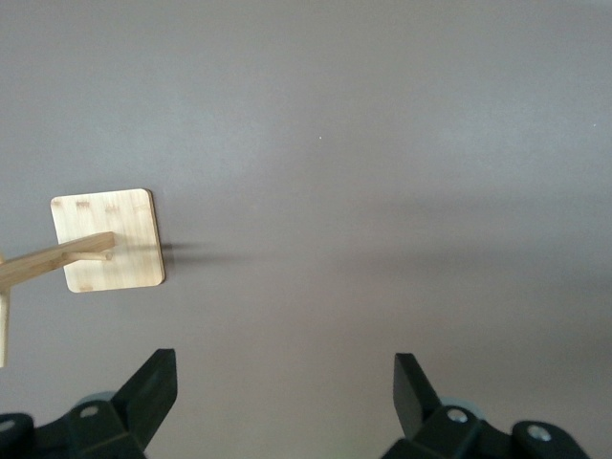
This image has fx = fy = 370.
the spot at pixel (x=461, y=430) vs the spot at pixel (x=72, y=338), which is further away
The spot at pixel (x=72, y=338)

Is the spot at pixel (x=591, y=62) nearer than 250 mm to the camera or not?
No

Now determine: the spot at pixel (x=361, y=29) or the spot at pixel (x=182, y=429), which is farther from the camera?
The spot at pixel (x=182, y=429)

